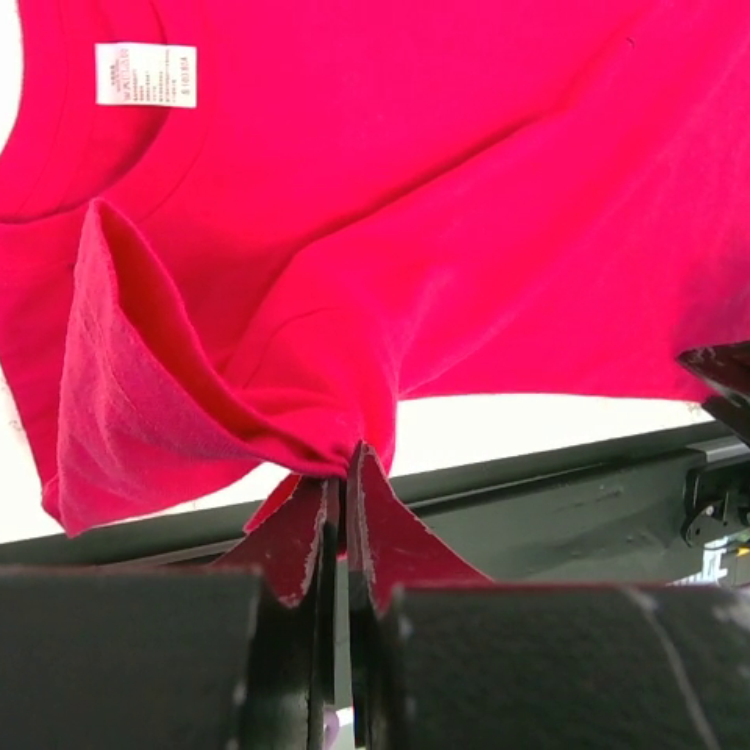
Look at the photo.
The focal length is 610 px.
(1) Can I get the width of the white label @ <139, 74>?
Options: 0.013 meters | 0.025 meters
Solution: 0.025 meters
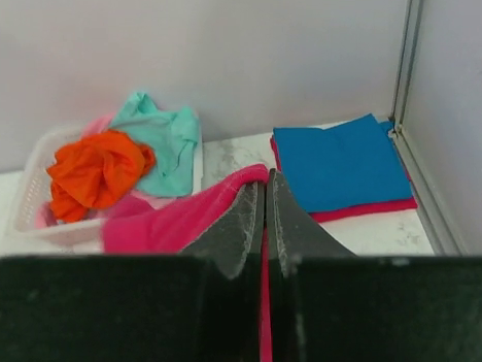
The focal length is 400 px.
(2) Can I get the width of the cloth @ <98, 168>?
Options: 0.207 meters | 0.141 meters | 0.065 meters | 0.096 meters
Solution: 0.141 meters
